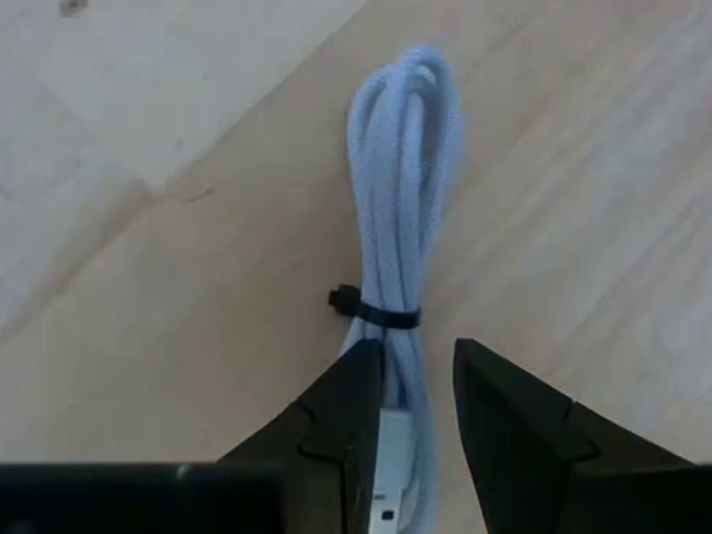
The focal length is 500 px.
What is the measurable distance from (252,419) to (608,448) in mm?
74

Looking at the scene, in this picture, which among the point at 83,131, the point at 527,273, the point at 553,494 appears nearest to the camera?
the point at 553,494

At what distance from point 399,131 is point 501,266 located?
4.1cm

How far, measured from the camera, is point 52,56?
9.5 centimetres

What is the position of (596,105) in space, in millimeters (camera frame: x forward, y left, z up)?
(118, -58, 39)

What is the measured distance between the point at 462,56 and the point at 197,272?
75 millimetres

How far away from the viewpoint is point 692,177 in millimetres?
125

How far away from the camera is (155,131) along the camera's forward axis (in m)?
0.100

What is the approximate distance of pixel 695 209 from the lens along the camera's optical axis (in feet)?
0.414

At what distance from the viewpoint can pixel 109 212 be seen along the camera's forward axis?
100mm

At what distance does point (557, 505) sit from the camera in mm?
59

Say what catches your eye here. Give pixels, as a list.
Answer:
- white USB cable [399,187]
- black zip tie [375,312]

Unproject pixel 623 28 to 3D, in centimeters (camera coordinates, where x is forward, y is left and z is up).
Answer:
(11.7, -6.4, 5.7)

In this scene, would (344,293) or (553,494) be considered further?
(344,293)

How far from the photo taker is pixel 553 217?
11.8 cm

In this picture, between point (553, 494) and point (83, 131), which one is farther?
point (83, 131)

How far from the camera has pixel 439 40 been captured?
109 millimetres

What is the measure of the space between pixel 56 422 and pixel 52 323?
21mm
